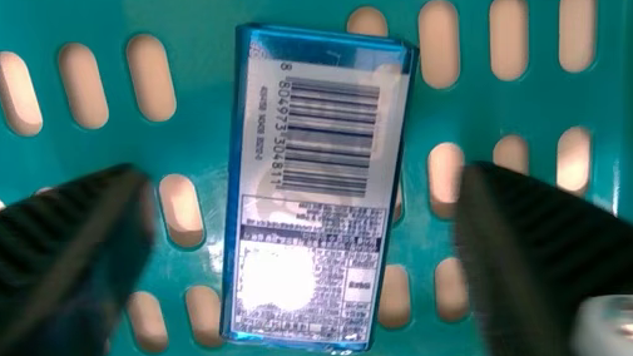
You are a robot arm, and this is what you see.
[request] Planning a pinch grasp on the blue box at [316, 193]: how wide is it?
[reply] About 39 millimeters
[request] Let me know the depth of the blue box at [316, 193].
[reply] About 114 millimeters
